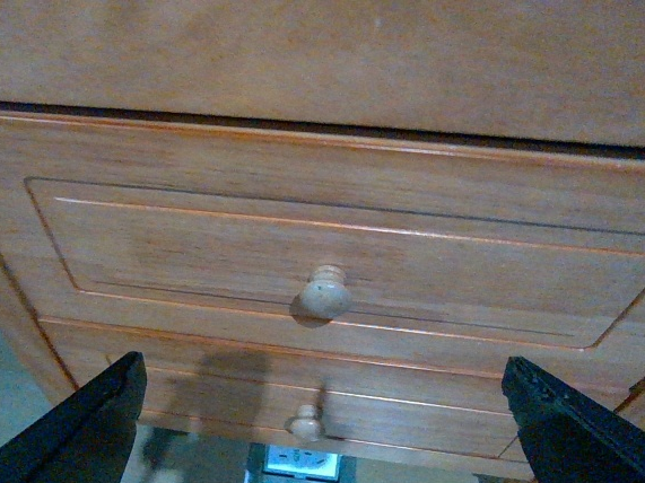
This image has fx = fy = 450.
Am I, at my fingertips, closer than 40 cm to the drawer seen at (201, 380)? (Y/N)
Y

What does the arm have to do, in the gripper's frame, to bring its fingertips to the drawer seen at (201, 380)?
left 6.4 cm, down 14.7 cm, forward 15.5 cm

